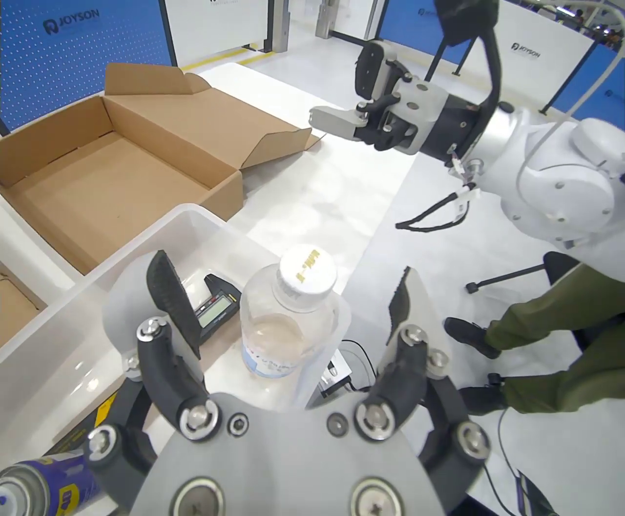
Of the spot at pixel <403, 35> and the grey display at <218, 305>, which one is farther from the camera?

The spot at pixel <403, 35> is deeper.

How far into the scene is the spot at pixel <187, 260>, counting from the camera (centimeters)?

Close to 29.1cm.

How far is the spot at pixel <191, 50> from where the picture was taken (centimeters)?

Approximately 223.5cm.

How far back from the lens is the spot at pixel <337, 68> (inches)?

Looks like 116.4in.

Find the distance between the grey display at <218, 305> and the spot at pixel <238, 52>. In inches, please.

I get 148.8in.

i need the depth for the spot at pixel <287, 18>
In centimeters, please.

289.4cm.

